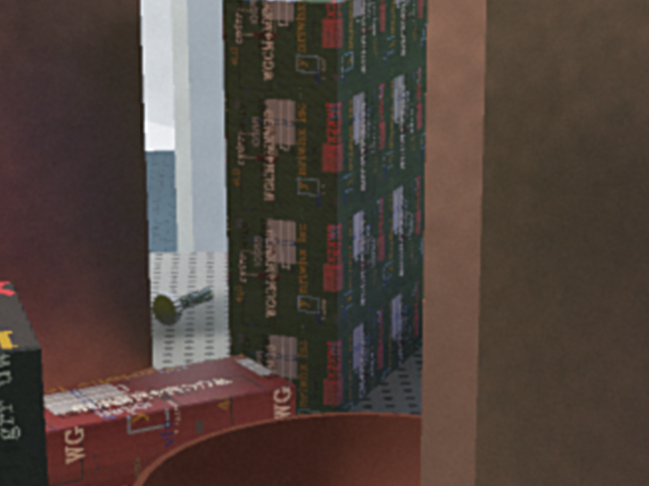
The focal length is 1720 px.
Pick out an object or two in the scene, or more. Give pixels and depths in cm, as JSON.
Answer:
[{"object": "box", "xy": [326, 177], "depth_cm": 81.7}]

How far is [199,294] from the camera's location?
3.358 ft

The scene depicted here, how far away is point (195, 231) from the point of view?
153.5 centimetres

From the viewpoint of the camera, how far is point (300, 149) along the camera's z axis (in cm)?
81.9

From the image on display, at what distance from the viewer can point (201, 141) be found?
5.097 ft

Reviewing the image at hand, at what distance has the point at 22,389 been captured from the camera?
41.8cm

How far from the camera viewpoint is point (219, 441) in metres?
0.645

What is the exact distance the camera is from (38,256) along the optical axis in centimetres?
81.8

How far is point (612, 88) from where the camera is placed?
1.273 feet
